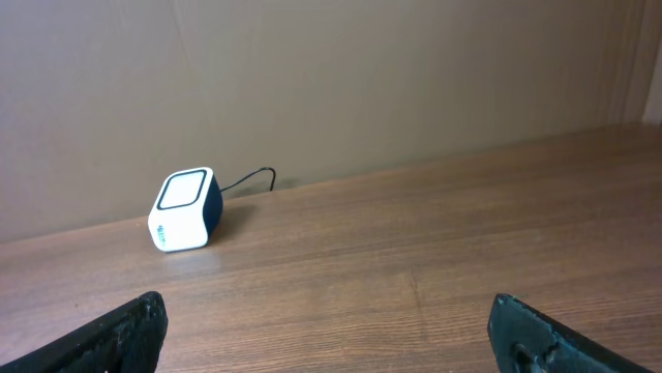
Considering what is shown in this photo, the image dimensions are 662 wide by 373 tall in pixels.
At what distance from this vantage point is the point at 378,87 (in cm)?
57.0

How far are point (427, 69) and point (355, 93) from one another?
0.126 meters

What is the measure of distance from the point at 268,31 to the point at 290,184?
27.2 cm

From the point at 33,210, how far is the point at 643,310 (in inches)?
37.37

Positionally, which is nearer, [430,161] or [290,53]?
[290,53]

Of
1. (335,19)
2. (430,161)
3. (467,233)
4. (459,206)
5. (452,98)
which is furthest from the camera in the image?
(430,161)

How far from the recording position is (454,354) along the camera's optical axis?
274mm

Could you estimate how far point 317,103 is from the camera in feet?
1.907

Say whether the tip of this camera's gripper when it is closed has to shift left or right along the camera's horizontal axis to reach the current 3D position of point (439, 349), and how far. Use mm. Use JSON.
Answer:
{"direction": "right", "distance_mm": 94}

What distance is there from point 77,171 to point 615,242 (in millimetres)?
839

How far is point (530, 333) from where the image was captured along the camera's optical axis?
0.250 feet

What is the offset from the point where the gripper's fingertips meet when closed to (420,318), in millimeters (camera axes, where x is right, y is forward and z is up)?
(87, 218, -89)

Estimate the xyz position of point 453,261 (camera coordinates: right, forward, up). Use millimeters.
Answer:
(140, 372, -84)

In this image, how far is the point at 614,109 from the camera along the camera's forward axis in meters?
0.585

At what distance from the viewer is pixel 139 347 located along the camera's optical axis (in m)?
0.082

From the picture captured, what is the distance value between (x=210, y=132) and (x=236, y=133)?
47 millimetres

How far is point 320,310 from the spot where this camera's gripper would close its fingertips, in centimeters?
27.1

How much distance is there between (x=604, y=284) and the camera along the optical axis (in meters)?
0.304

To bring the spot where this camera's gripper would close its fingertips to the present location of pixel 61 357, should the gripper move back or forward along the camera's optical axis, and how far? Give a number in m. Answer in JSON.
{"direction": "back", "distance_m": 0.035}

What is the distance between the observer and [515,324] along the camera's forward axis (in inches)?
3.24

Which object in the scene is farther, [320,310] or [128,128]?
[128,128]

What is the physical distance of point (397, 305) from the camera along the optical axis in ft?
1.094

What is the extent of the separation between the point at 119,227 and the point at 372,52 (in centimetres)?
56.8

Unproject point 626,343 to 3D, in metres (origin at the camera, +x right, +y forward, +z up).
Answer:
(0.228, 0.254, -0.120)

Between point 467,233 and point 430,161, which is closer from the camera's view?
point 467,233

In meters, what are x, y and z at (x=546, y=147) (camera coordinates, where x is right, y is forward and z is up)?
(0.377, 0.574, 0.065)

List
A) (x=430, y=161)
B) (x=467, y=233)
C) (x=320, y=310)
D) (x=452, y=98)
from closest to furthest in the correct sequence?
1. (x=320, y=310)
2. (x=467, y=233)
3. (x=452, y=98)
4. (x=430, y=161)
